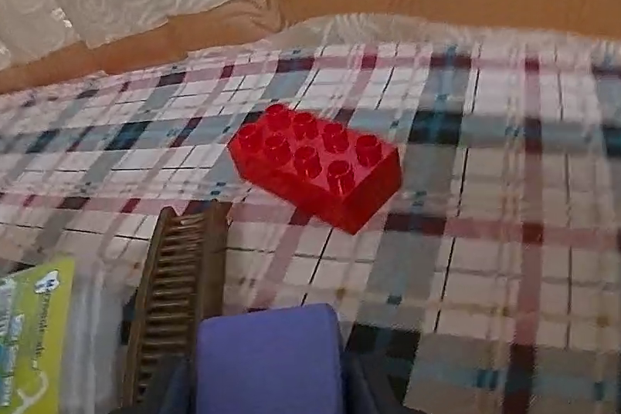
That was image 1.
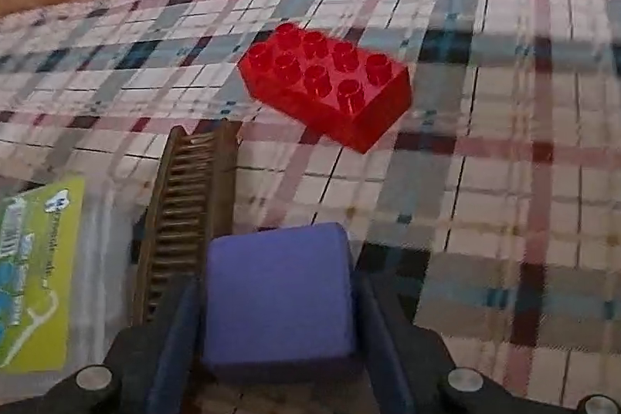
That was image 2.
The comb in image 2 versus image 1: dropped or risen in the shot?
risen
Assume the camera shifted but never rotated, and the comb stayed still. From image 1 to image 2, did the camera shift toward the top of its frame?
no
